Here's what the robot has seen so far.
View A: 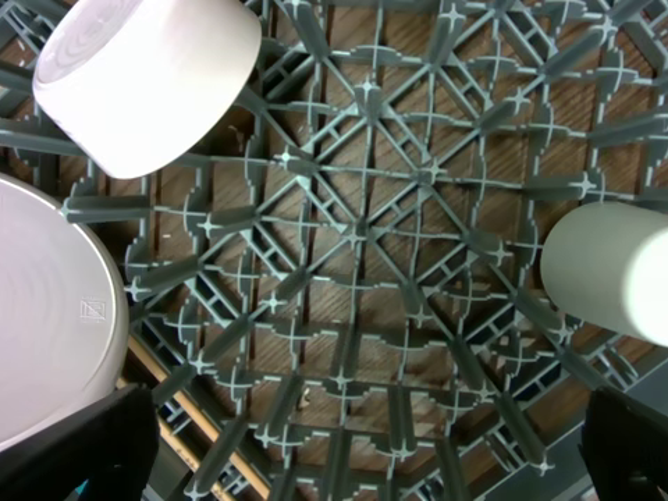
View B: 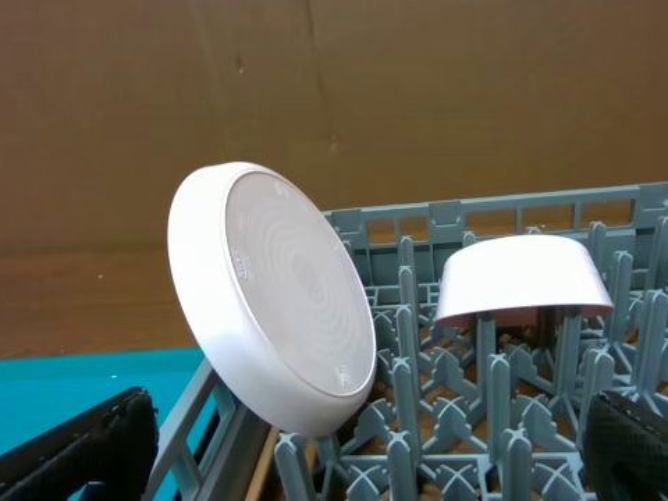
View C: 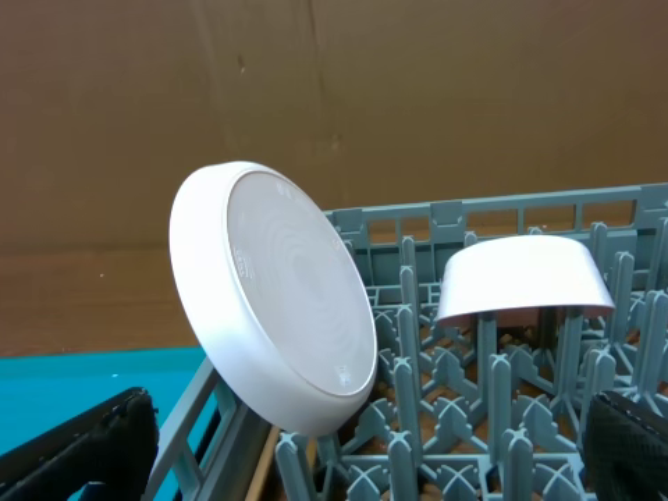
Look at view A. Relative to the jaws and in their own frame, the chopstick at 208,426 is 11.1 cm to the left, 16.8 cm down and 15.7 cm forward.
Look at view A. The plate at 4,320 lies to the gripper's left.
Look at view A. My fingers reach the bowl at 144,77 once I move 9.9 cm to the left, 5.8 cm up and 13.6 cm forward.
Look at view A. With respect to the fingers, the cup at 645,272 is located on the right.
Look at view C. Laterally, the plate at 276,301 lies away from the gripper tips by 5.1 cm to the left.
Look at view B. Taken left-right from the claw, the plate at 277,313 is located 4.9 cm to the left.
